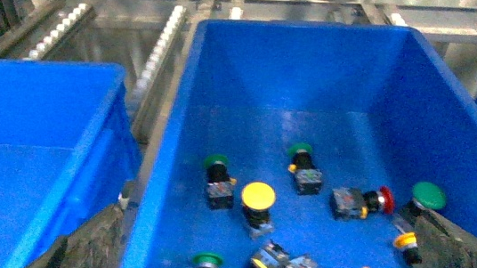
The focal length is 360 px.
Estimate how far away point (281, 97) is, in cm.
66.6
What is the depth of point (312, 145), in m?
0.601
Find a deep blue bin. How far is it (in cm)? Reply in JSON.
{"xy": [43, 152], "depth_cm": 56.3}
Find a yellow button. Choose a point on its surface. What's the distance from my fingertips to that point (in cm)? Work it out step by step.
Where the fingertips would meet: pixel (262, 214), depth ≈ 10.2 cm
Yellow button: pixel (259, 196), depth ≈ 43.2 cm
Ahead = object depth - fingertip depth = 43.2 - 10.2 = 33.0 cm
Right of the fingertips ≈ 2.5 cm
Down from the fingertips ≈ 4.7 cm
Distance = sqrt(ahead^2 + right^2 + down^2) = sqrt(33.0^2 + 2.5^2 + 4.7^2) = 33.4 cm
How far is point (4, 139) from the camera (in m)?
0.569
